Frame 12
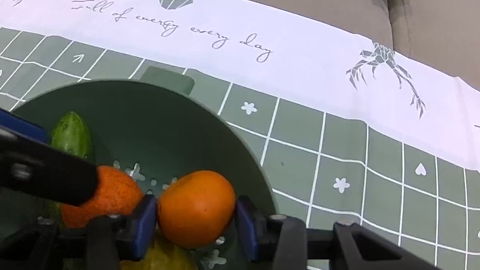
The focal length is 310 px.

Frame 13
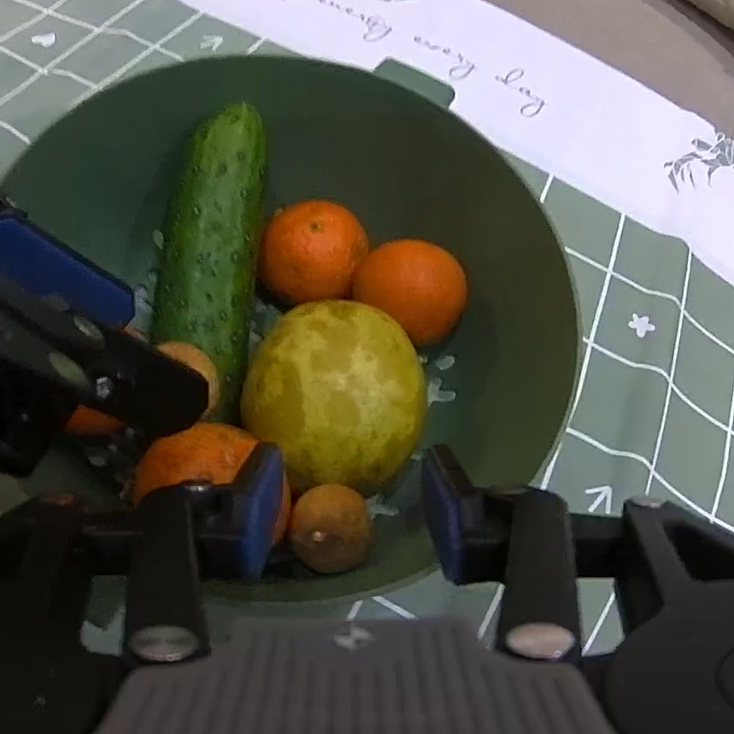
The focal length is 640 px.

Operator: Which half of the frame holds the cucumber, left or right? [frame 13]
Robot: Left.
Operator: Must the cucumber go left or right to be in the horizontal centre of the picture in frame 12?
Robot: Right.
